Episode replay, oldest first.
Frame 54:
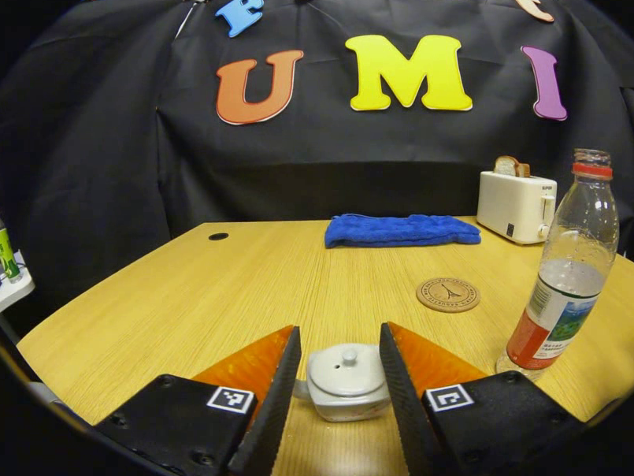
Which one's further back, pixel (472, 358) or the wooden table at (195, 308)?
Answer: the wooden table at (195, 308)
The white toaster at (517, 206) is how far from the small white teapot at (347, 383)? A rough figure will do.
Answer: around 50 centimetres
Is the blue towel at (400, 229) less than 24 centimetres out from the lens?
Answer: nope
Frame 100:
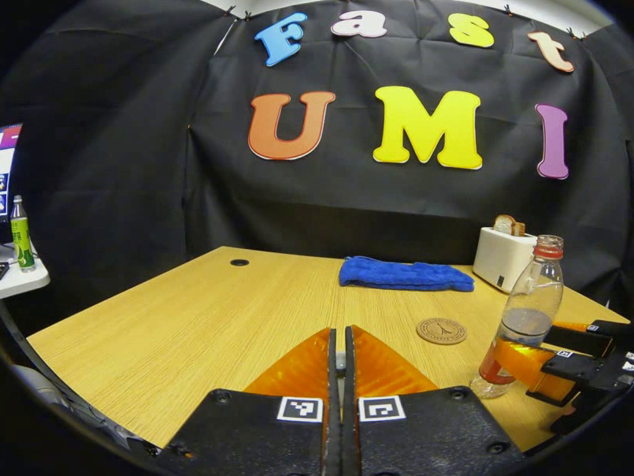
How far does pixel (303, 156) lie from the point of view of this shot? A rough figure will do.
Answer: around 75 centimetres
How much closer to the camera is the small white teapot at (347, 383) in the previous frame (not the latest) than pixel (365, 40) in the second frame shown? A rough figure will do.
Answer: 54 centimetres
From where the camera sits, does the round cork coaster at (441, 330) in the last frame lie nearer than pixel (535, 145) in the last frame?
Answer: yep
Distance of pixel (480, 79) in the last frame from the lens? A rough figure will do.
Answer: around 54 centimetres
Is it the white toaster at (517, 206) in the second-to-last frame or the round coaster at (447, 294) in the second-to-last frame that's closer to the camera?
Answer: the round coaster
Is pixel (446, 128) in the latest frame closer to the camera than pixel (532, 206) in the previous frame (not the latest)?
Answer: nope
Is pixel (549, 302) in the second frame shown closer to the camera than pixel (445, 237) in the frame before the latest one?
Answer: yep
